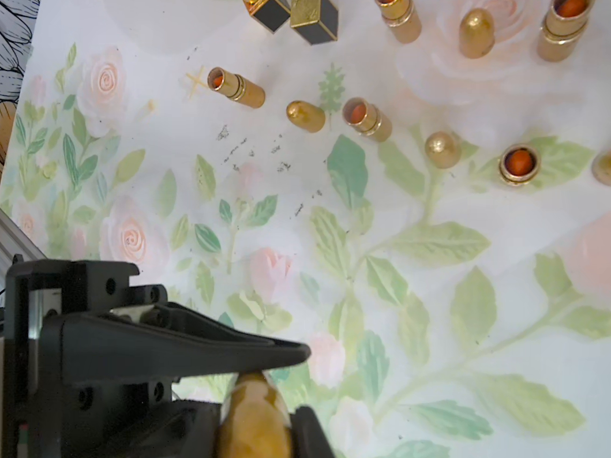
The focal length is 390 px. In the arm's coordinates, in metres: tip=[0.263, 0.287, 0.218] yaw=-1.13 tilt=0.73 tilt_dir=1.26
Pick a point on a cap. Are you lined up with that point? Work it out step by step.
Cap: pixel (252, 457)
Spot straight below the gripper: (256, 423)
Offset right in the image: about 0.006 m
Offset up in the image: about 0.001 m
Image right, in the arm's axes = (cos(yaw), sin(yaw)) = (cos(-1.13), sin(-1.13)) = (0.427, -0.904)
Image up, in the arm's axes = (-sin(yaw), cos(yaw)) = (0.904, 0.427)
Move = offset right * image right + offset up * image up = 0.006 * (0.427, -0.904) + 0.001 * (0.904, 0.427) = (0.003, -0.005) m
Goal = tip + move = (0.263, 0.287) + (0.003, -0.005) = (0.266, 0.282) m
Length of the move = sqrt(0.003^2 + (-0.005)^2) = 0.006 m
Lined up (within 0.02 m)? 0.006 < 0.02, so yes
